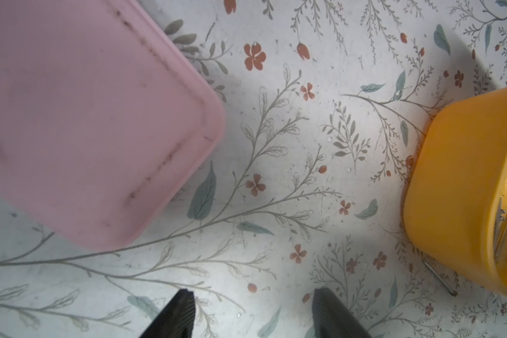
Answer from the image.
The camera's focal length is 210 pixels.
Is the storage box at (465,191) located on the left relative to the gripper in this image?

no

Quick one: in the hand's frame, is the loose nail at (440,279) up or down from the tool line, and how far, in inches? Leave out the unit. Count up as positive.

-4.2

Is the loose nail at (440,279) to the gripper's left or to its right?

right

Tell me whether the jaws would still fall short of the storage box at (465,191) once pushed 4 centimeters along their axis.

yes

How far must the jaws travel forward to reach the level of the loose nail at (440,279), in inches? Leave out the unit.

3.8

